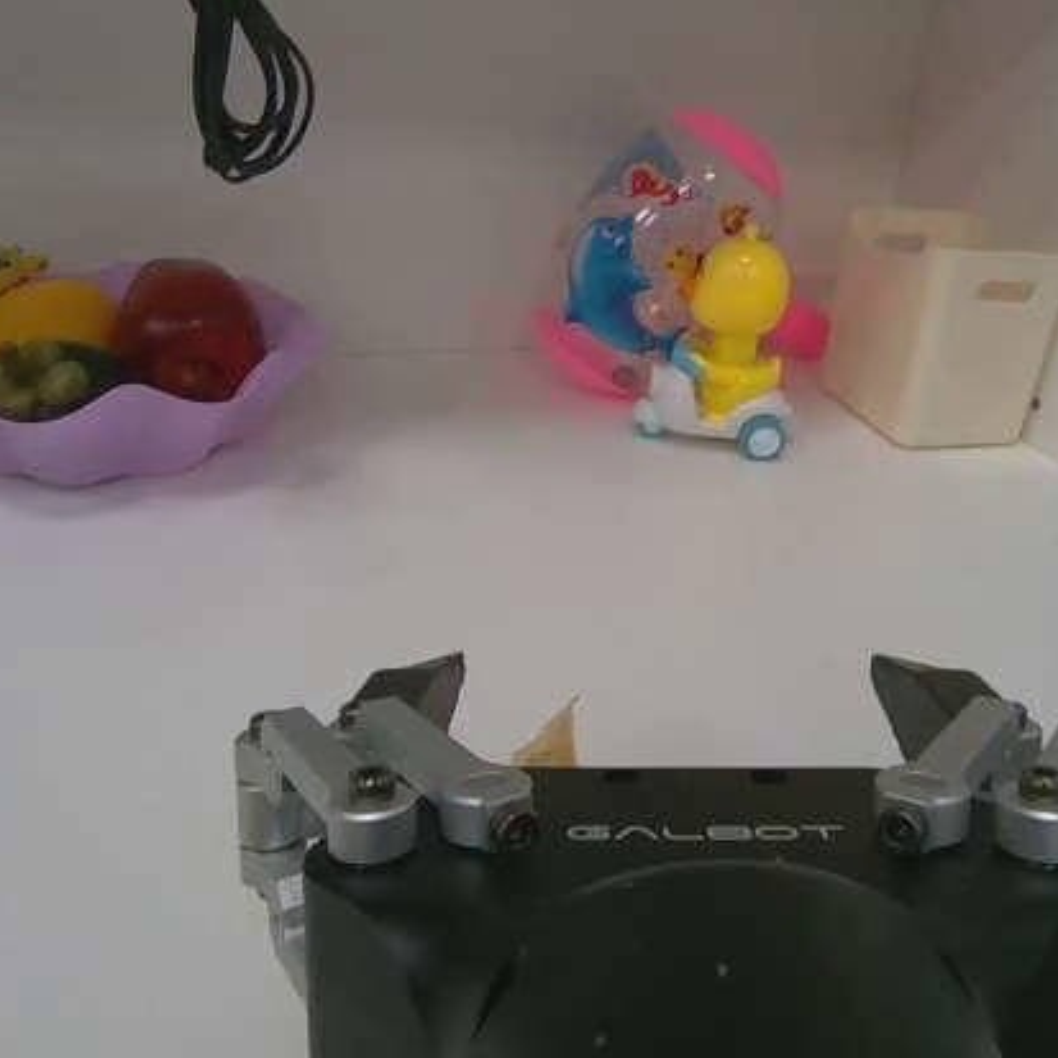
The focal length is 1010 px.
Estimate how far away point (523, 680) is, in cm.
36.5
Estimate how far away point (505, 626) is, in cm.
39.4
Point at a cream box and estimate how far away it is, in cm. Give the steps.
Pixel: (951, 324)
Edge pixels: (835, 301), (1045, 368)
Span in the image = sqrt((1045 - 835)**2 + (368 - 301)**2) = 220 px
True span ~ 13.4 cm
Distance from the camera = focal length * true span / span in the image = 1010 * 13.4 / 220 = 61.5 cm
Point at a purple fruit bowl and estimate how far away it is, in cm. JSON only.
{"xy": [73, 380], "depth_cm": 43.6}
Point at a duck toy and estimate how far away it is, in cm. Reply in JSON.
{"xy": [741, 298], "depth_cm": 52.9}
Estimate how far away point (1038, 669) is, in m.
0.402
